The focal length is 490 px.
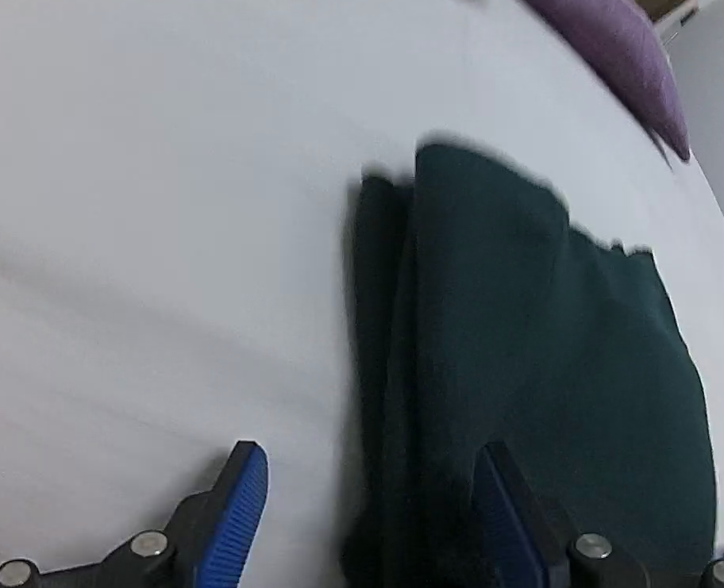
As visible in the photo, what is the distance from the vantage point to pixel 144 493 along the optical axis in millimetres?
110

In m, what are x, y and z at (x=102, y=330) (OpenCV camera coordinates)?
(-0.072, 0.009, 0.121)

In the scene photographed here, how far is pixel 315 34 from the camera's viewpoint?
24.2 cm

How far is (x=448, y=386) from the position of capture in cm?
14.8

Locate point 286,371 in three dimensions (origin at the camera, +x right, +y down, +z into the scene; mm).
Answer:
(-24, 24, 150)

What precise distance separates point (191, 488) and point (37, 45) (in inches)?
6.75

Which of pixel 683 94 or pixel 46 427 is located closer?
pixel 46 427

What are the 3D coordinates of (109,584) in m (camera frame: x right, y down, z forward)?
(-0.042, 0.047, 0.062)

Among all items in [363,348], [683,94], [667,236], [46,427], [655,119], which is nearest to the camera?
[46,427]

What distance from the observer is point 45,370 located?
10.7cm

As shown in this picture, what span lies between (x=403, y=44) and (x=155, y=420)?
281 millimetres

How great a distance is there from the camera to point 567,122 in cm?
42.5

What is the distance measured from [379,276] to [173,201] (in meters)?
0.08

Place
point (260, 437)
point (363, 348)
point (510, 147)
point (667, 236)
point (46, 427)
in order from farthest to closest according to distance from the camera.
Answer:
point (667, 236), point (510, 147), point (363, 348), point (260, 437), point (46, 427)

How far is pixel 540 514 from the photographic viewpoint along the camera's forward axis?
3.42 inches

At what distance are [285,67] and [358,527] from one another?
200 mm

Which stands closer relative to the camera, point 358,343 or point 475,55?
point 358,343

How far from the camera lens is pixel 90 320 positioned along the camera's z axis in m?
0.12

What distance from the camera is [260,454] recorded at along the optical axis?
11.8 cm

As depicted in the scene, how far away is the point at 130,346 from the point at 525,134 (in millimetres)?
320

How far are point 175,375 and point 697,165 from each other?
1216mm

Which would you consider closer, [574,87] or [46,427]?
[46,427]

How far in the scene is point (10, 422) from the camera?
0.315 ft
